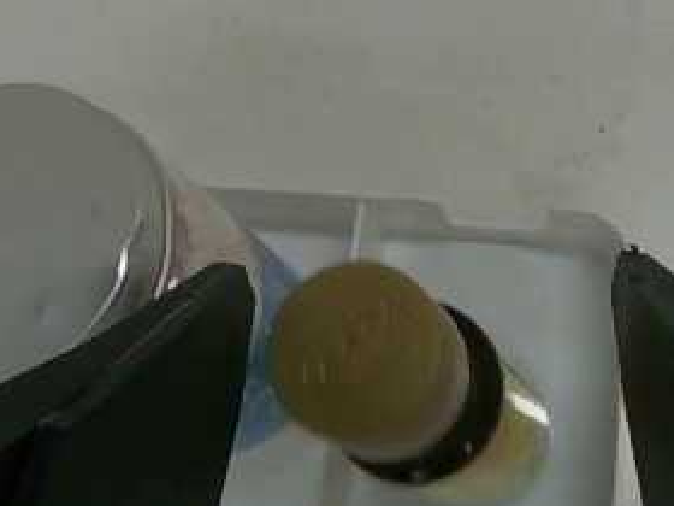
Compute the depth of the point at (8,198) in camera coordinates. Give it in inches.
7 in
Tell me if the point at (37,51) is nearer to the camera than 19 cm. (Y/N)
N
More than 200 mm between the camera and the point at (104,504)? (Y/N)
N
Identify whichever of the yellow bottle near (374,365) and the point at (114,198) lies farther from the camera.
the point at (114,198)
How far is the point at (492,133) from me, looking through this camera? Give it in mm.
314 mm
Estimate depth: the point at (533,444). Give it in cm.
25 cm
